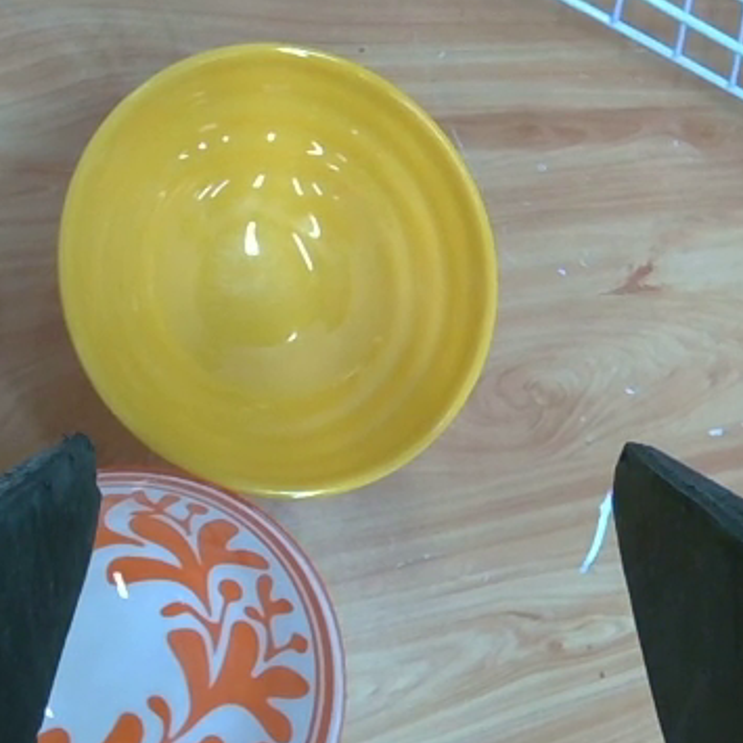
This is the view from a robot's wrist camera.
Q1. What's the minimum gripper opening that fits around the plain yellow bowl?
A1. About 4.9 in.

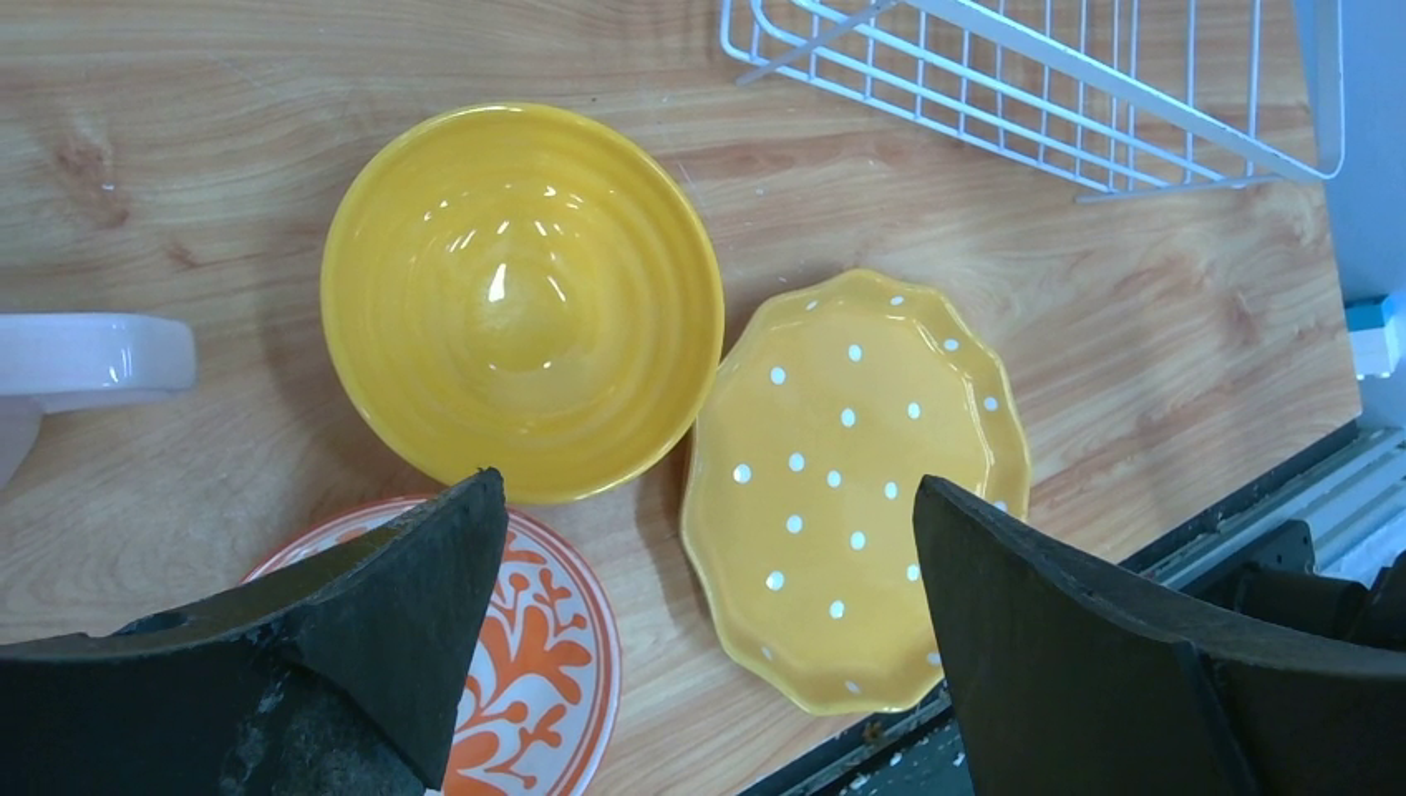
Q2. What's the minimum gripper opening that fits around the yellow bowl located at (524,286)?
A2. About 4.9 in.

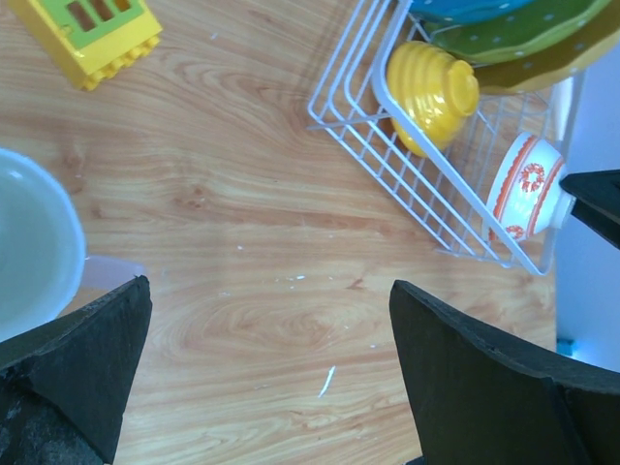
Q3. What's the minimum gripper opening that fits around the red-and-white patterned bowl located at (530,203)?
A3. About 2.9 in.

